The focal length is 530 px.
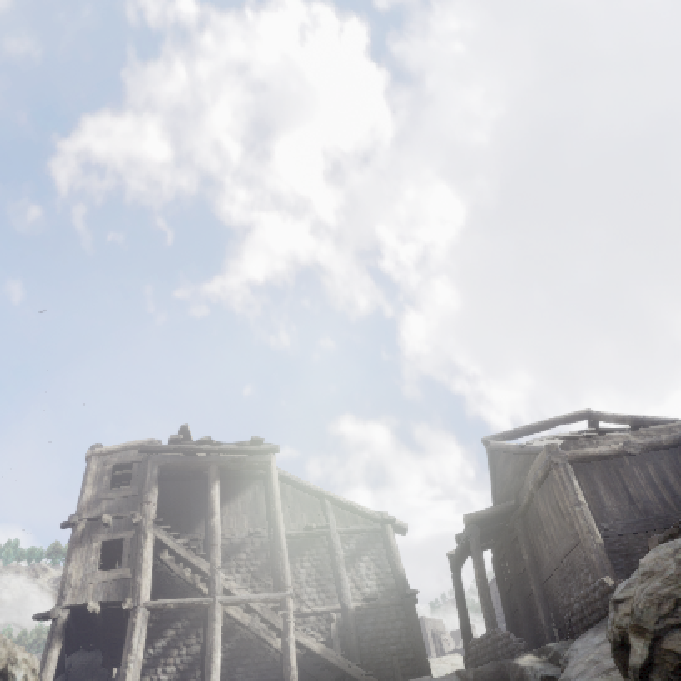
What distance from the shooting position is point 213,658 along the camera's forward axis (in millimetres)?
16462

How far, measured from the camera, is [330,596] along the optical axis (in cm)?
2064

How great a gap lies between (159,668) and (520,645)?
11573 millimetres

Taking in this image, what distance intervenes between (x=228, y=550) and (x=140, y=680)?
484 cm

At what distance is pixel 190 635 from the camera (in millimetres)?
18711

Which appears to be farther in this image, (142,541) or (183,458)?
(183,458)

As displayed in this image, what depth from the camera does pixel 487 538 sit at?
2463 centimetres

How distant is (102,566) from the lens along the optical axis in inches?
856

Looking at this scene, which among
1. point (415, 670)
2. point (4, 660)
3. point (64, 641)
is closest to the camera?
point (4, 660)

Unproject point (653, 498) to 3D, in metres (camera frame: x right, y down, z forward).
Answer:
(9.74, 4.93, 16.94)

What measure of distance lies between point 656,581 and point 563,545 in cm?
1225

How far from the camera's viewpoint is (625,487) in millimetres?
17247

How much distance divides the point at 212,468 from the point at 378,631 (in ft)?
28.3

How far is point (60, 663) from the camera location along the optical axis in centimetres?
1699

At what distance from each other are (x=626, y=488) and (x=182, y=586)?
1560 centimetres

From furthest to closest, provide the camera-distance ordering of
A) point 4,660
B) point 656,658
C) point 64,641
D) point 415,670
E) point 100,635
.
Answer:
1. point 415,670
2. point 100,635
3. point 64,641
4. point 4,660
5. point 656,658

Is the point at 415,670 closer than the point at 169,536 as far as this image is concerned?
No

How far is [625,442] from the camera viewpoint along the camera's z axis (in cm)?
1816

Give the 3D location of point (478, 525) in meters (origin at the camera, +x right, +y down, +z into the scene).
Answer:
(5.75, 7.72, 22.69)

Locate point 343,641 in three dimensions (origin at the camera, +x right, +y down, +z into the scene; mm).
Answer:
(96, 10853, 19715)

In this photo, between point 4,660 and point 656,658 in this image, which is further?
point 4,660

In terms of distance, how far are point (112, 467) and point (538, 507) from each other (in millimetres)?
15566

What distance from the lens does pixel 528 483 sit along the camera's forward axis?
20279mm
